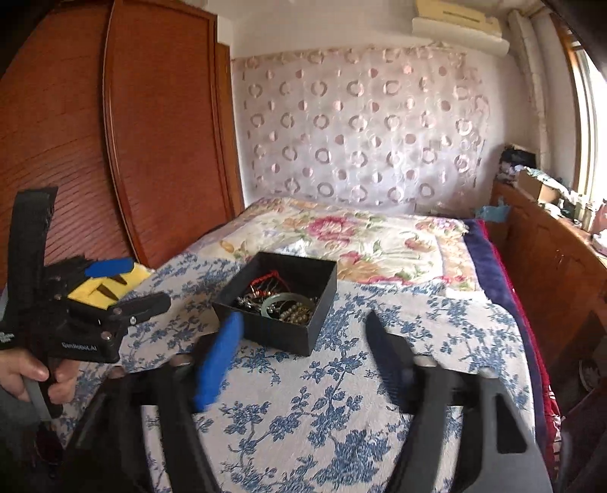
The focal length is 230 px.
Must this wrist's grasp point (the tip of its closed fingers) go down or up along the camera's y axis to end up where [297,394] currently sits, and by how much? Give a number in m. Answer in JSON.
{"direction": "down", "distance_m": 0.109}

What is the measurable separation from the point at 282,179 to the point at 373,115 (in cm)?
107.5

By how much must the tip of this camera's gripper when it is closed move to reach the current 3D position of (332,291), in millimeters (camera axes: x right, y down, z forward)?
(40, 12, 190)

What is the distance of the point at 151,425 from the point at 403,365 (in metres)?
0.27

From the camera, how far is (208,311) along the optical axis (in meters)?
0.33

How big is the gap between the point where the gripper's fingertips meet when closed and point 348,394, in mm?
142

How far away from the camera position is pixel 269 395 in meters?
0.21

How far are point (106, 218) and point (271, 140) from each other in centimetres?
174.3

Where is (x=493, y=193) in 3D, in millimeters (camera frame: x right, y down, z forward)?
(1690, -552, 1500)

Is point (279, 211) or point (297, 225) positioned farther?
point (279, 211)

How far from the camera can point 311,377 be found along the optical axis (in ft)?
0.76

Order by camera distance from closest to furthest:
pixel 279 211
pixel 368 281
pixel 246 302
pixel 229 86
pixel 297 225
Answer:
pixel 246 302
pixel 368 281
pixel 297 225
pixel 279 211
pixel 229 86

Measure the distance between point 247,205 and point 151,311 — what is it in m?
2.46

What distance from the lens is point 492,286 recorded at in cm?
69.3

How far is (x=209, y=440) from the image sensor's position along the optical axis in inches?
6.51

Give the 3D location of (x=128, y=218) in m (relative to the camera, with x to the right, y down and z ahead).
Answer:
(-0.723, -0.157, 0.768)

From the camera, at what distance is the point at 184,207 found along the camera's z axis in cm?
108.6

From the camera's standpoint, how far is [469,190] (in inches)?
63.35

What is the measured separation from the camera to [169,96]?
0.80m

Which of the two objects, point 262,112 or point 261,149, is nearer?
point 262,112

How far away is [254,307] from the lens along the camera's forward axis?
0.29 m

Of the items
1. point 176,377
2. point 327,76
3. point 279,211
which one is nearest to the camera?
point 176,377

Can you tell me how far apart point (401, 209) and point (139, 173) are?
2013 mm

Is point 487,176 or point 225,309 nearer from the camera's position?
point 225,309

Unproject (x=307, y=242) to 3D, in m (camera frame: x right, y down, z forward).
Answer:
(0.022, -0.065, 1.098)

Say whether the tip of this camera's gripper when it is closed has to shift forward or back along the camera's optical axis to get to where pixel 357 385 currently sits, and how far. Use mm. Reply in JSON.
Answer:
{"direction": "forward", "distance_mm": 88}

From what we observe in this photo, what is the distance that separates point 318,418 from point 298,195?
7.216ft
